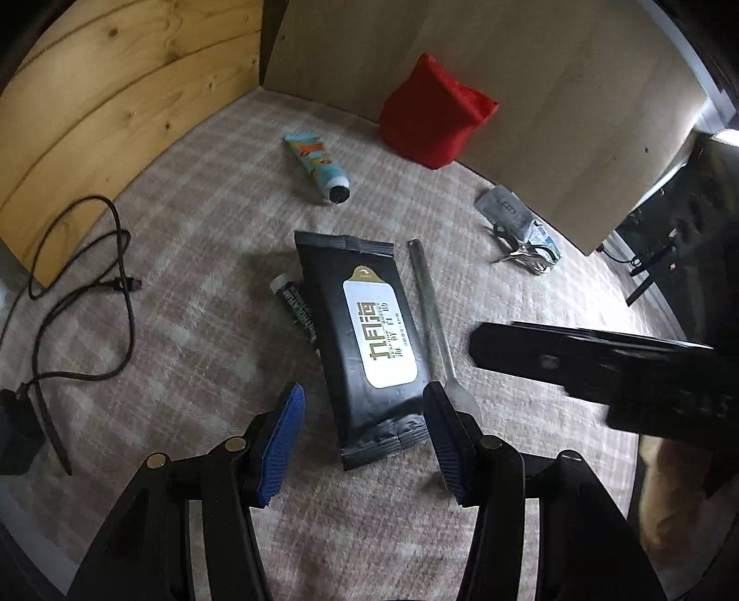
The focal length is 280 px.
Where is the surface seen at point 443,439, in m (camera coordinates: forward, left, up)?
(0.089, -0.027, -0.044)

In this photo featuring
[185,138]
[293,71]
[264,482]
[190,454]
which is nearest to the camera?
[264,482]

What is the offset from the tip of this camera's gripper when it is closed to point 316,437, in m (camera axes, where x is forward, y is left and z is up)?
(0.014, 0.026, -0.033)

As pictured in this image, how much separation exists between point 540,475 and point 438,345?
0.130 m

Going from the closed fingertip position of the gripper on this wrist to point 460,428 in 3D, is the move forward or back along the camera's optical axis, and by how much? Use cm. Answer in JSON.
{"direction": "back", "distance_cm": 4.6}

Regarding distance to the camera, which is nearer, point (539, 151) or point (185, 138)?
point (185, 138)

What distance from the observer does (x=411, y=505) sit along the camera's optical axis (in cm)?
14.2

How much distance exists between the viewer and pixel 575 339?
0.228 ft

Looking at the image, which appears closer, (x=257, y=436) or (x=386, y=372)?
(x=257, y=436)

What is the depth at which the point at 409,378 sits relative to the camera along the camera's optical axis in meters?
0.152

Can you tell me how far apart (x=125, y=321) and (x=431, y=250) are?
0.228 m

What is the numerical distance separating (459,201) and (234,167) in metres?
0.215

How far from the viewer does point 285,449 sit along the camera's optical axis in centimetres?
8.9

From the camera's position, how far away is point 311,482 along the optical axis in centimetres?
13.3

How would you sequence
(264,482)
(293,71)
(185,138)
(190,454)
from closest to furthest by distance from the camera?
1. (264,482)
2. (190,454)
3. (185,138)
4. (293,71)

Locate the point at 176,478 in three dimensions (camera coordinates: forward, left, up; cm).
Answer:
(6.0, 5.6, -4.9)

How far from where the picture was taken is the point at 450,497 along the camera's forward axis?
14.9 centimetres

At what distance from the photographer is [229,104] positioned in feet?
0.772

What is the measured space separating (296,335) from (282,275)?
3.6 centimetres

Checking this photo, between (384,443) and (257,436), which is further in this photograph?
(384,443)

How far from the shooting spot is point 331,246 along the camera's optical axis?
0.563ft

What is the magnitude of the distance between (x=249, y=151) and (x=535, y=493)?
0.293 metres

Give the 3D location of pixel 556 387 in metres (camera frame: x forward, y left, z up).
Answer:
(0.209, -0.173, -0.067)

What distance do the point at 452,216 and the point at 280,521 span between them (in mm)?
273

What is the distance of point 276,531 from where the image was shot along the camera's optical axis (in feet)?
0.380

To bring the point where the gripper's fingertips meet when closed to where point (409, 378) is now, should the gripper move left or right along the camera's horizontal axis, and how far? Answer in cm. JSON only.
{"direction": "right", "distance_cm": 2.5}

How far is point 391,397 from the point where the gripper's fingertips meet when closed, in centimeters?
1.9
